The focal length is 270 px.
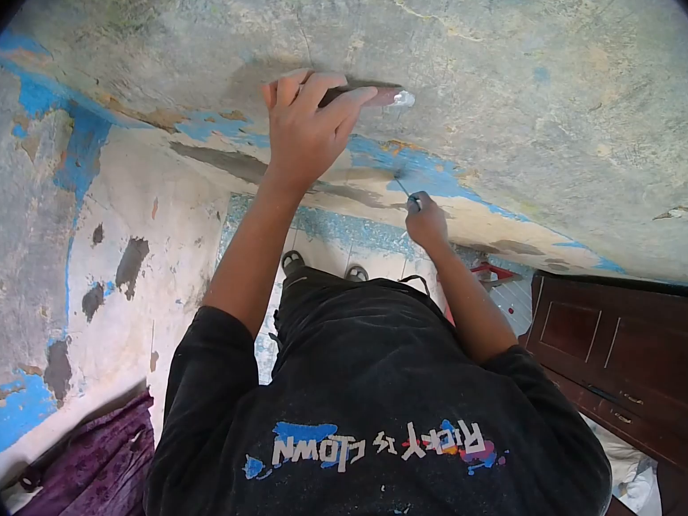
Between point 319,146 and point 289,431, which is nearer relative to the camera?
point 289,431

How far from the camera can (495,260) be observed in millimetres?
1501

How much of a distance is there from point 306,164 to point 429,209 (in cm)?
29.7

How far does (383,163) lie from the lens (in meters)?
0.533

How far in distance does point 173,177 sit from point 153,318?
0.558 m

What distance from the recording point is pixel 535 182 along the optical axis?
38.0cm

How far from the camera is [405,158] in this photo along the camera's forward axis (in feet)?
1.565

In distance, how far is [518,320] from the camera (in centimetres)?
103.8

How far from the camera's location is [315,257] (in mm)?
1463

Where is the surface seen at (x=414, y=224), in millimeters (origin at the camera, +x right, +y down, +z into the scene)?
(129, -62, 491)

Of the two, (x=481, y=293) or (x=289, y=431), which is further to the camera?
(x=481, y=293)

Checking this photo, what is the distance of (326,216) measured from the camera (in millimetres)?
1462

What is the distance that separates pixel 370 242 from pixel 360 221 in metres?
0.126

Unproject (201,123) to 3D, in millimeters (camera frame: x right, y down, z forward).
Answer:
(-302, -286, 473)

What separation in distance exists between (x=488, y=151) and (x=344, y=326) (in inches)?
13.02

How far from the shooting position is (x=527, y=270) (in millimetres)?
1526

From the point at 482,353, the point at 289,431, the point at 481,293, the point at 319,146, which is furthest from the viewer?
the point at 481,293

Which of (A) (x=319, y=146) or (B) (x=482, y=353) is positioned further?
(B) (x=482, y=353)

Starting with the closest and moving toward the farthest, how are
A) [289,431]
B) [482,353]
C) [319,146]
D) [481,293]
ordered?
[289,431]
[319,146]
[482,353]
[481,293]

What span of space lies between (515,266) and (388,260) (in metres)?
0.875

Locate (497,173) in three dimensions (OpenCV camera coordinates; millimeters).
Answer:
(269, -152, 412)

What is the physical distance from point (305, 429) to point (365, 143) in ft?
1.445

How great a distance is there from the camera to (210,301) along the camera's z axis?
0.305 metres
